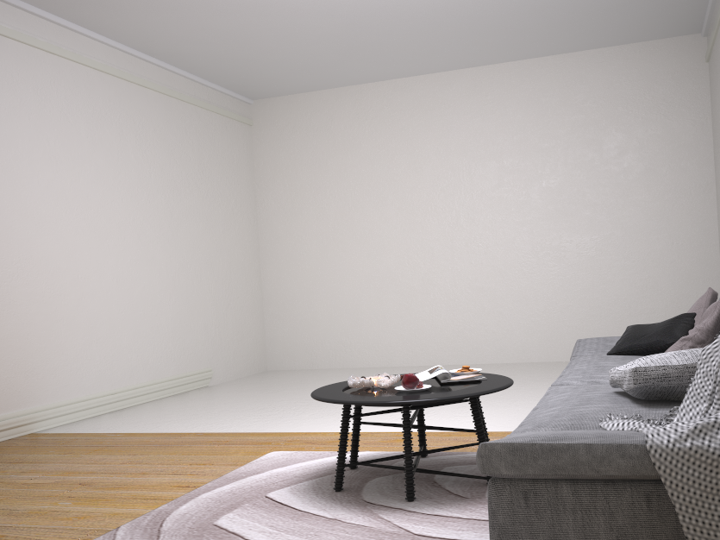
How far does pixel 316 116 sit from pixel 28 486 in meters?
5.83

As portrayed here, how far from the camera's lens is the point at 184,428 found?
18.1 ft

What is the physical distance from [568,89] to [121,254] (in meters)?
4.73

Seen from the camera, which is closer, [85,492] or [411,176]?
[85,492]

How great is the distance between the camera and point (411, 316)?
853 cm

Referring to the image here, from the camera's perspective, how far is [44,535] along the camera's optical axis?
3.12 metres

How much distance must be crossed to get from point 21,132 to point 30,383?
1.86m

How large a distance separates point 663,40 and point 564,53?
978 millimetres

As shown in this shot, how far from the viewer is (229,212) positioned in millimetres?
8607

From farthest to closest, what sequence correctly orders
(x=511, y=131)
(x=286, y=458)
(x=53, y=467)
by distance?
(x=511, y=131) → (x=53, y=467) → (x=286, y=458)

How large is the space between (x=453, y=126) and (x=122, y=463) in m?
5.33

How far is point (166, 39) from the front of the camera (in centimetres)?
691

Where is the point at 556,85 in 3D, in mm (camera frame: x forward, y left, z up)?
(7960, -2059, 1929)

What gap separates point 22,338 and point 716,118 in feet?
20.5

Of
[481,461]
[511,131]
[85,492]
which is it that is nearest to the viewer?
[481,461]

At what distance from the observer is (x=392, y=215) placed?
28.2ft

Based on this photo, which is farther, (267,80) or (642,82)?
(267,80)

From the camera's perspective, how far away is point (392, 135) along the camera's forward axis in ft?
28.2

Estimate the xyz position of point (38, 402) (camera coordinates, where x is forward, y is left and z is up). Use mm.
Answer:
(5806, 2388, -987)

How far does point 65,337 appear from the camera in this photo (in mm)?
6113

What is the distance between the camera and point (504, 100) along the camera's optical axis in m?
8.15

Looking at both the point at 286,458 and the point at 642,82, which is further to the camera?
the point at 642,82

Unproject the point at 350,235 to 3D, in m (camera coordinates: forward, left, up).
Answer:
(8.78, 0.11, 0.39)
